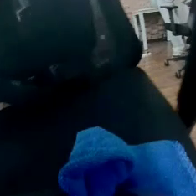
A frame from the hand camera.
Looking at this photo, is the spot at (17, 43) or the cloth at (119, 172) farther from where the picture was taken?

The spot at (17, 43)

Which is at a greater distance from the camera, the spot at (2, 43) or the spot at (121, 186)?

The spot at (2, 43)

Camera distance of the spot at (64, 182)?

About 6.9 cm

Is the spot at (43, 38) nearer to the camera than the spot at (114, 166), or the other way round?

The spot at (114, 166)

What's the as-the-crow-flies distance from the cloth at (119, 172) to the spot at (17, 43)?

About 31.8 cm

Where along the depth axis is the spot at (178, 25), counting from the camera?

About 101.3 cm

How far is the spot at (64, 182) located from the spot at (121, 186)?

About 4.2 cm

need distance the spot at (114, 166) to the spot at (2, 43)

About 34.4 cm

